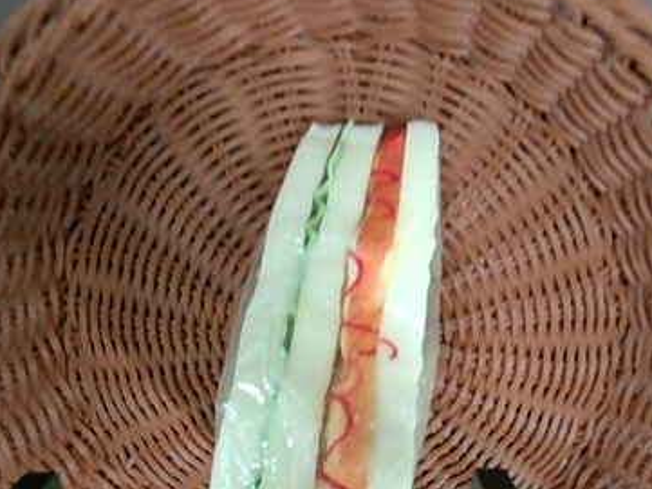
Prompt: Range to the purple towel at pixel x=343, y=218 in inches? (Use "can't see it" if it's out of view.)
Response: can't see it

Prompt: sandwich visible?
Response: yes

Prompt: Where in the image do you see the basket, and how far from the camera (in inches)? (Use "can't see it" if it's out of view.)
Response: x=51, y=222, 10.6 inches

